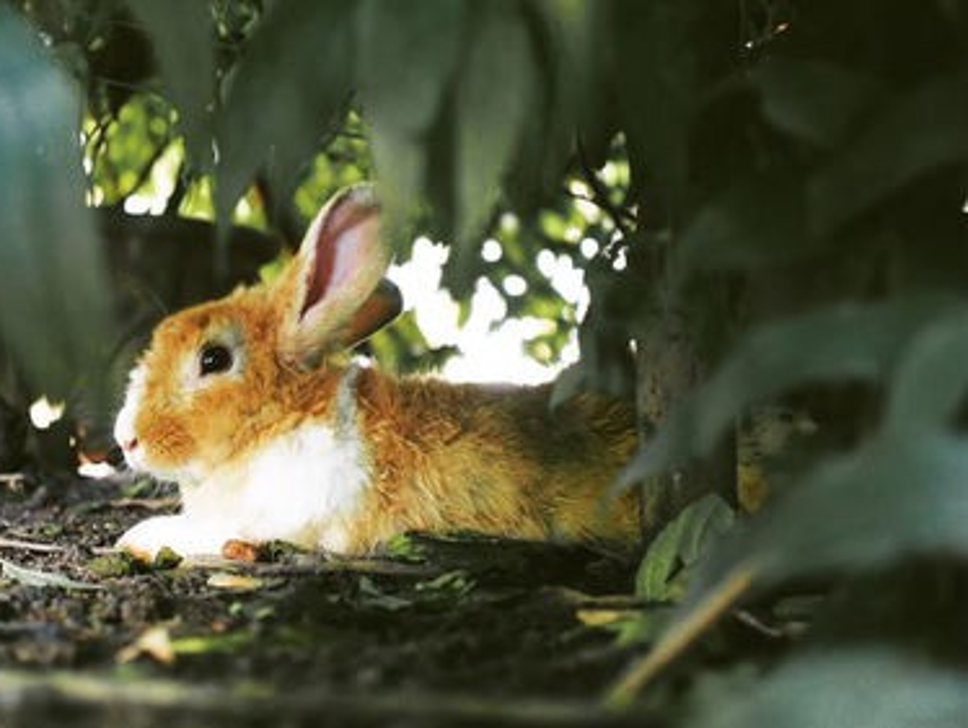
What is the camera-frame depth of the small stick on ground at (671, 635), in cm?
75.8
